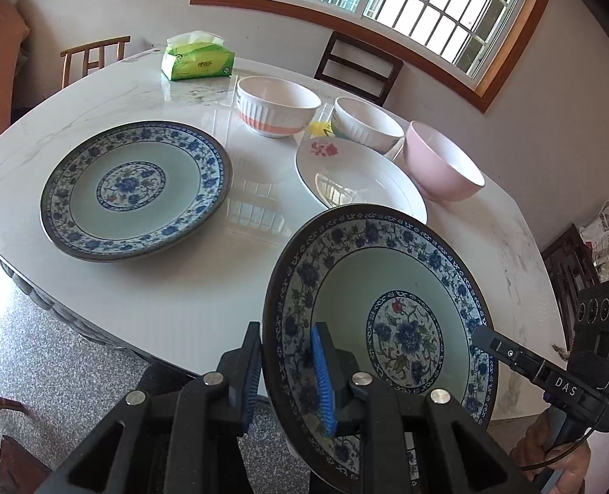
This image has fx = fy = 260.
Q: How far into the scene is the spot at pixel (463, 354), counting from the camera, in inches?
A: I'd say 6.4 inches.
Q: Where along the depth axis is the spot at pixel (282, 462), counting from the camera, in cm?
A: 61.8 centimetres.
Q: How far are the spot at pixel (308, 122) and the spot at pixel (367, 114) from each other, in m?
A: They're about 0.137 metres apart.
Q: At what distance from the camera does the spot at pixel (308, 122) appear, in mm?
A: Estimated at 308 millimetres.
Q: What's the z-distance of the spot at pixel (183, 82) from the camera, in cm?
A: The depth is 37.5 centimetres.
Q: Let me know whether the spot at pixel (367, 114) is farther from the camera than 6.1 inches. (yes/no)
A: yes
